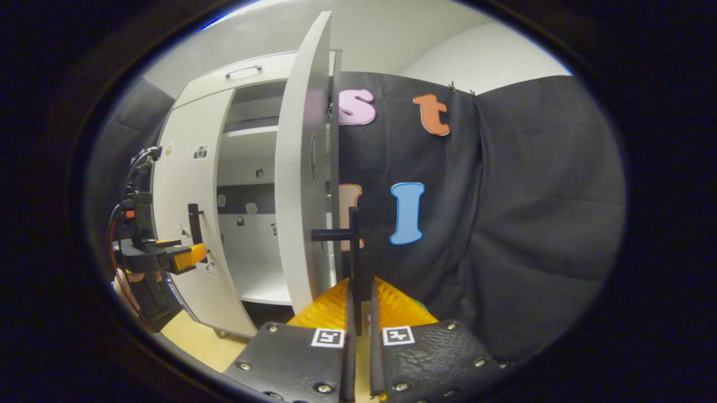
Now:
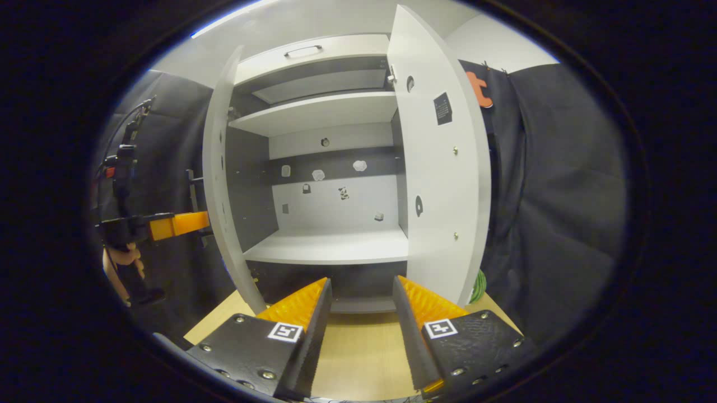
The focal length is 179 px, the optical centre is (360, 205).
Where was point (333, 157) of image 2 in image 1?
[266, 190]
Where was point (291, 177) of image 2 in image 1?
[225, 208]
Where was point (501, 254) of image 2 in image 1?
[452, 285]
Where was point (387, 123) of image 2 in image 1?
[325, 155]
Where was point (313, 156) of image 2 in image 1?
[247, 187]
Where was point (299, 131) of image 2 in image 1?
[237, 159]
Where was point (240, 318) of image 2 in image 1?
on the gripper
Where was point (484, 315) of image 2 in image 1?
on the gripper
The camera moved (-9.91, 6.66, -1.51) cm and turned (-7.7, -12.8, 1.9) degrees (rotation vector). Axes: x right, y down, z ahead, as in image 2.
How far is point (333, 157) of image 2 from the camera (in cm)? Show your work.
In image 1: (266, 190)
Lens distortion: too large to triangulate
Estimated depth: about 60.7 cm
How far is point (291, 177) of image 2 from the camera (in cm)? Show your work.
In image 1: (225, 208)
Lens distortion: too large to triangulate
Estimated depth: about 62.2 cm
